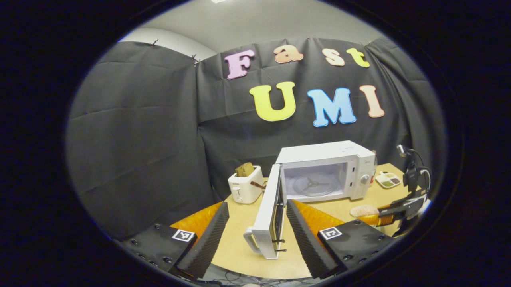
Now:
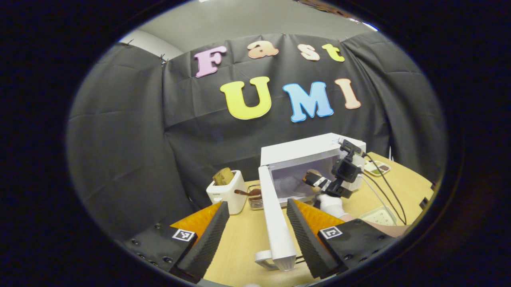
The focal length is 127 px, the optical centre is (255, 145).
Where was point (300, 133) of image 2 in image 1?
[321, 138]
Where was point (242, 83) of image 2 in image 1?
[269, 87]
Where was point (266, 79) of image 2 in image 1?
[292, 84]
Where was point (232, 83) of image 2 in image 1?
[260, 87]
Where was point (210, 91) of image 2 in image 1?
[240, 92]
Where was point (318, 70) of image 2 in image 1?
[343, 76]
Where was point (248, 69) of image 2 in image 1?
[274, 73]
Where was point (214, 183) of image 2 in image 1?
[235, 174]
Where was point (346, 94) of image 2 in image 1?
[370, 102]
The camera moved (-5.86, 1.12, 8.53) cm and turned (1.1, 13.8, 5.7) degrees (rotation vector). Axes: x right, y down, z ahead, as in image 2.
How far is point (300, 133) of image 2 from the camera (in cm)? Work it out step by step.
Match in image 1: (321, 138)
Lens distortion: too large to triangulate
Depth: about 89.1 cm
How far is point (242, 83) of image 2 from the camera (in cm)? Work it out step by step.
Match in image 1: (269, 87)
Lens distortion: too large to triangulate
Depth: about 81.8 cm
